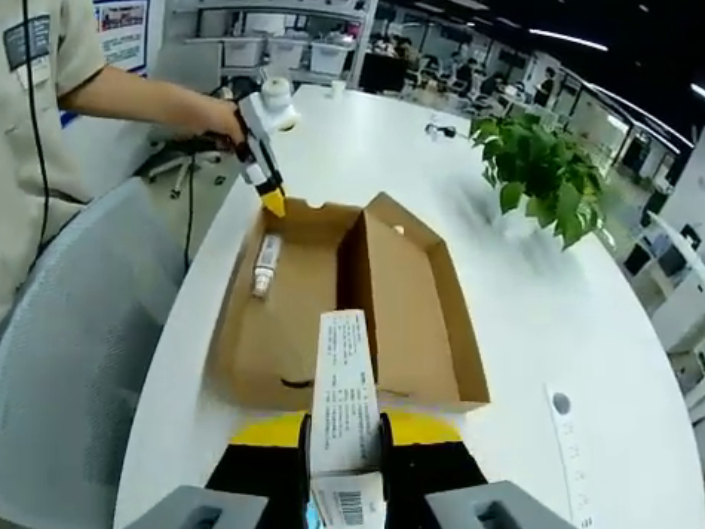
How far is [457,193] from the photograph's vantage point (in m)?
0.804

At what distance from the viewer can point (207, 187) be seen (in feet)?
6.182

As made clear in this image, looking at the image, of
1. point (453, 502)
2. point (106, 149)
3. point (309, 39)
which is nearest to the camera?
point (453, 502)

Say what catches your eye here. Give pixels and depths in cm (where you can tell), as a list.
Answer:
- box [315, 312]
- grey mesh chair [48, 372]
- plant [540, 171]: 53.8 cm

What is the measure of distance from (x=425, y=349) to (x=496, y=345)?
167 mm

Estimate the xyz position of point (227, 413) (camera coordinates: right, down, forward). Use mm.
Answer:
(-138, 164, 298)

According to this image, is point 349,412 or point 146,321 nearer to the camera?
point 349,412

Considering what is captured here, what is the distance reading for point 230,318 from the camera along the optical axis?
31.1 centimetres

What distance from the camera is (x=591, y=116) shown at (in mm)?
4193

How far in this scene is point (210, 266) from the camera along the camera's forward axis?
0.447m

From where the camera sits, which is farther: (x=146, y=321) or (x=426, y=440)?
(x=146, y=321)

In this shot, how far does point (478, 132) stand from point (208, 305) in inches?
26.67

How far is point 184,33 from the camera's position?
180.0 cm

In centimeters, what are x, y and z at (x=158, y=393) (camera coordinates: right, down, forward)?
(-22.5, 14.7, 29.0)

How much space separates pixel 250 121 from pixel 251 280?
218 millimetres

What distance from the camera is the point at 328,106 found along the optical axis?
3.940 feet

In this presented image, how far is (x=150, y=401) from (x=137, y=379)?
0.076m

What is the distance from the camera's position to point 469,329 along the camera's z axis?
1.310 feet
